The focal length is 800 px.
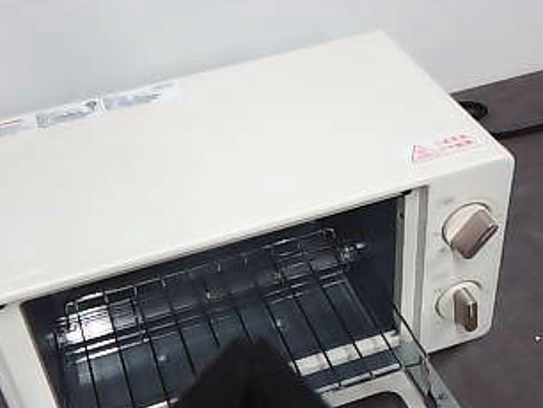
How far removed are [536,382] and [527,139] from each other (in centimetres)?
34.0

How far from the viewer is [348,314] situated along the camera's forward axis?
2.172 ft

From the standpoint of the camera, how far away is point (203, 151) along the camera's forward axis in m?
0.56

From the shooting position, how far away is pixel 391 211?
22.56 inches

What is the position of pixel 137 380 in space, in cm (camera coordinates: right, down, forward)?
(-10.4, 13.7, 62.1)

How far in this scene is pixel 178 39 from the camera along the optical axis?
2.748 feet

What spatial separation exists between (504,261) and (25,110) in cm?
50.0

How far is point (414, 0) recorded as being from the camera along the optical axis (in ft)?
2.96

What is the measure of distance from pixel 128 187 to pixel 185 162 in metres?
0.04

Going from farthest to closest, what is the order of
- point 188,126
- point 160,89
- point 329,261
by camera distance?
point 329,261
point 160,89
point 188,126

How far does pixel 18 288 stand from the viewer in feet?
1.54

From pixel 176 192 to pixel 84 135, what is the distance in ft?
0.36

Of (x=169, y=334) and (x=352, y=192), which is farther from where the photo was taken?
(x=169, y=334)

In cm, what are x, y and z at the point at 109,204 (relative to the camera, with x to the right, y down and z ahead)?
(-10.6, 0.1, 52.5)

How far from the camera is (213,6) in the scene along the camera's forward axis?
0.83 metres

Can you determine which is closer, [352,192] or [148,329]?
[352,192]

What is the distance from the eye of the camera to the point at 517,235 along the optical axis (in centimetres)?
78.0

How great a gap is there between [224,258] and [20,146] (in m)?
0.21

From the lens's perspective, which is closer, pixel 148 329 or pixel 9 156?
pixel 9 156

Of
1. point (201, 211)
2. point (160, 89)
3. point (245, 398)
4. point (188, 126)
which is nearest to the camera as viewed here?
point (245, 398)

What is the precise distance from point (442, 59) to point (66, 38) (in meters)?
0.44

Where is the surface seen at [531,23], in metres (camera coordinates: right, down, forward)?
(0.308, -0.214, 0.970)

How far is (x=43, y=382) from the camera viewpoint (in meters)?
0.53
